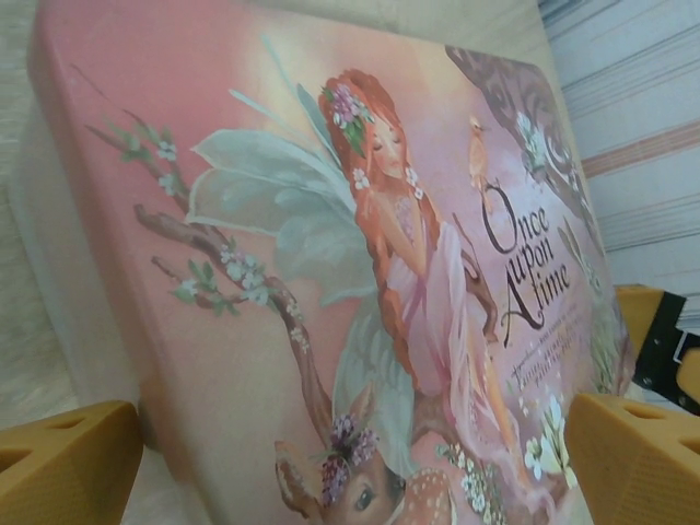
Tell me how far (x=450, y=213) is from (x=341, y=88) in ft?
0.170

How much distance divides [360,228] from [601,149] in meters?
0.606

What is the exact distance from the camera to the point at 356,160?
0.110m

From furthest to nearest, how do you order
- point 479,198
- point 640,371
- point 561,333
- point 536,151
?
1. point 640,371
2. point 536,151
3. point 561,333
4. point 479,198

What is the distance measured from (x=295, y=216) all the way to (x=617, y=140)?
2.042 feet

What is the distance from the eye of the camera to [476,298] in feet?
0.451

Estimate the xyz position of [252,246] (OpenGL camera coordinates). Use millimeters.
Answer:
(-18, 3, -84)

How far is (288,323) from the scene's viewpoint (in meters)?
0.086

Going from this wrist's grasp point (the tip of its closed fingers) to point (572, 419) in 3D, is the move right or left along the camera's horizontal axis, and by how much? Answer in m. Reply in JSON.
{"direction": "right", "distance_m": 0.048}

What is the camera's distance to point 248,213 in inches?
3.36

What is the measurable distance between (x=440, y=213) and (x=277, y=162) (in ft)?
0.195

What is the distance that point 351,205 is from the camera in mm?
105

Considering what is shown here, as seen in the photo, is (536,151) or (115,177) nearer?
(115,177)

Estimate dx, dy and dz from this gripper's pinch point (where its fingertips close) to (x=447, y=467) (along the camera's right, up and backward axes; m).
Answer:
(0.026, -0.021, -0.018)

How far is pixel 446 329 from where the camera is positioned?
12.3 cm

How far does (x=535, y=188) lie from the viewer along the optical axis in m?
0.189

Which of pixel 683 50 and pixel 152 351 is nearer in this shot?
pixel 152 351

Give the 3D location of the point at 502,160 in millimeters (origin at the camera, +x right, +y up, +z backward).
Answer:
(63, 40, -172)

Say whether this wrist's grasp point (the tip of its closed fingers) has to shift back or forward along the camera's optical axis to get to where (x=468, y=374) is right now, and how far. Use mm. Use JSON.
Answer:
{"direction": "forward", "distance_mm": 32}

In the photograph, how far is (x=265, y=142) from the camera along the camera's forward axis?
0.301 feet

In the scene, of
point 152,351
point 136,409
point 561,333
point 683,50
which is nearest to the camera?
point 152,351

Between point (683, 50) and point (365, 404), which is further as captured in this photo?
point (683, 50)

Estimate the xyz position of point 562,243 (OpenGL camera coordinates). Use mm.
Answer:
(102, 8, -199)

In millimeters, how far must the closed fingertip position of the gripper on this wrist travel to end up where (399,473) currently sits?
21

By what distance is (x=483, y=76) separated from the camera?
176mm

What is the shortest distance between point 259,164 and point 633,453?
0.288 ft

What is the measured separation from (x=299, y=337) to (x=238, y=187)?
0.107 feet
